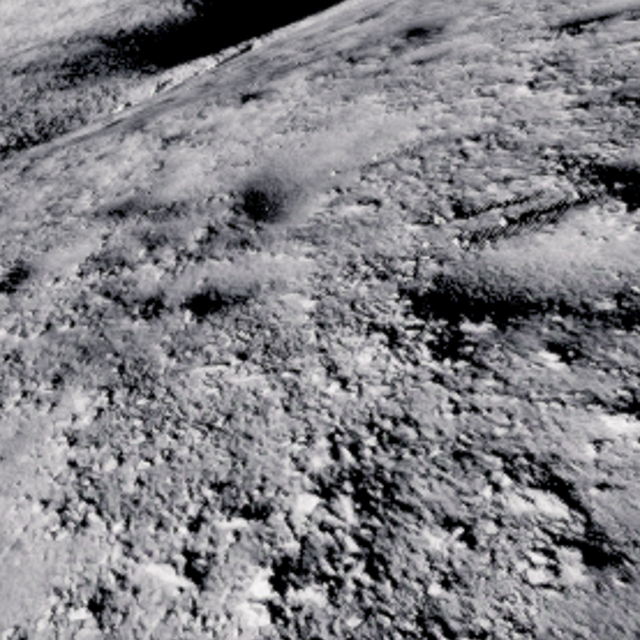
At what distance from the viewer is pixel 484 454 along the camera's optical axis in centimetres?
217

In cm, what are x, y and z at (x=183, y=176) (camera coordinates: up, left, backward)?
(125, 120, -619)

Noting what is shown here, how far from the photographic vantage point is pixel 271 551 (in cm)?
208

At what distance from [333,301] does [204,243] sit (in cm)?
151

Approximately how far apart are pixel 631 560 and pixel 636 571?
3cm

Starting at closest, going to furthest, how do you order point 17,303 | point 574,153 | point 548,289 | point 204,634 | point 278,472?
1. point 204,634
2. point 278,472
3. point 548,289
4. point 574,153
5. point 17,303

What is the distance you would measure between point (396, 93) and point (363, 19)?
649 cm

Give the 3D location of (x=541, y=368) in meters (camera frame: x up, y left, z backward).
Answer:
(-0.14, -0.66, -2.43)

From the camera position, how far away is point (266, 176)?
17.5 feet

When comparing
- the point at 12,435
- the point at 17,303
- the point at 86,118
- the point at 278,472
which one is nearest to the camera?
the point at 278,472

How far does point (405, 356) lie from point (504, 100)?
2906 mm

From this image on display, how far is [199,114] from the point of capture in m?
8.67

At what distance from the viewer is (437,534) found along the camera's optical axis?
1965 millimetres

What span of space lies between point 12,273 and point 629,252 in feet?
14.0

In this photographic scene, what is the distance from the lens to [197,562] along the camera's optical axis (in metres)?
2.12

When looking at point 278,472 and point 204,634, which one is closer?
point 204,634

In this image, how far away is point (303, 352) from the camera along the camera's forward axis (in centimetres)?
296

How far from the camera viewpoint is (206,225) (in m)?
4.82

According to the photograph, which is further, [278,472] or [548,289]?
[548,289]

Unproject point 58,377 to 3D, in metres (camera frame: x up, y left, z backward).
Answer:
(-0.28, 1.28, -3.46)

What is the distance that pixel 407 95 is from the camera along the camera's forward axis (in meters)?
5.92

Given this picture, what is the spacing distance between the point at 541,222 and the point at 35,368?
2.50 meters
